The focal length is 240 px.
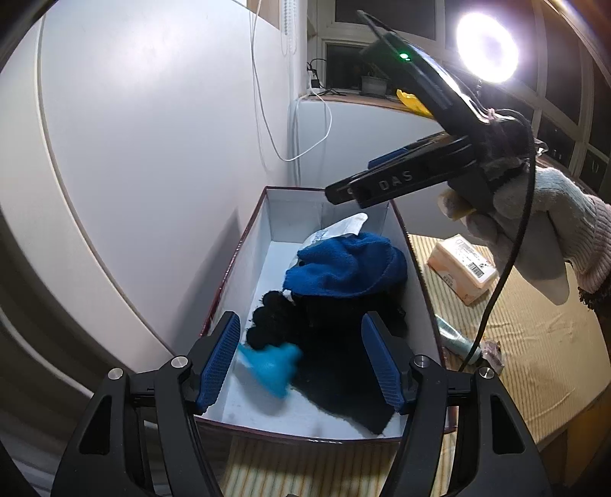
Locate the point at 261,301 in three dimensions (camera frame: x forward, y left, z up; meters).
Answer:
(0.303, 0.054, -0.063)

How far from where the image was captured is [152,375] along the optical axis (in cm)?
6.7

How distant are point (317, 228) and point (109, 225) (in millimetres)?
300

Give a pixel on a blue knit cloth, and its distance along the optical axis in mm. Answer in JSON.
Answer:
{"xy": [347, 267], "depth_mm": 241}

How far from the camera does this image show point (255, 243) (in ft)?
0.995

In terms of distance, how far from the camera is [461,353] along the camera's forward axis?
0.224 metres

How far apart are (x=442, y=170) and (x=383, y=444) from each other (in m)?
0.241

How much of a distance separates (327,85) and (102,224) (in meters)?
1.401

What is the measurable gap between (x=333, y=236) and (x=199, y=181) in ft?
0.550

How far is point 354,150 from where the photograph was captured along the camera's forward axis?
0.626m

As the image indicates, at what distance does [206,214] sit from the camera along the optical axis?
0.243 meters

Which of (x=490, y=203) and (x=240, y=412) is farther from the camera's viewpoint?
(x=240, y=412)

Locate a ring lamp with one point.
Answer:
(487, 47)

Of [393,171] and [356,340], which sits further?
[356,340]

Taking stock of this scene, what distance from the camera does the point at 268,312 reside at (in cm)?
25.8

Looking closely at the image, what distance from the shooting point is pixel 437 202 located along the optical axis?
67.2 cm

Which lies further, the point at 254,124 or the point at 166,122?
the point at 254,124

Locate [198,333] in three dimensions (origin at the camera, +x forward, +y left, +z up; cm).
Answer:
(23.8, 11.8, -9.0)

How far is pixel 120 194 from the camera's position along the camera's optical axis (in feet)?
0.381

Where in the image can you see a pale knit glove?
[542,213]

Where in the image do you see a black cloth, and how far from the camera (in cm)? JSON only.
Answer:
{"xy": [336, 344], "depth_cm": 23.2}

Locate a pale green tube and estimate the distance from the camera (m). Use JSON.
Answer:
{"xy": [454, 338], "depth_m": 0.240}

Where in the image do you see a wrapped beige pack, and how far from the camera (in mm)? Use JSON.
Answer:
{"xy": [462, 267], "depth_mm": 291}
